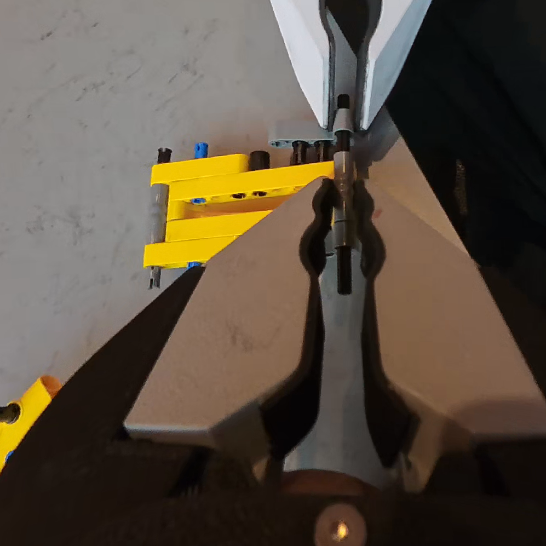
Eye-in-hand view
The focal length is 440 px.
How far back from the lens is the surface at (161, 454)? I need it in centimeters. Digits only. 6.8
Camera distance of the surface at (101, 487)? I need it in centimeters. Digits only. 6.6
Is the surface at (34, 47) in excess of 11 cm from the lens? yep
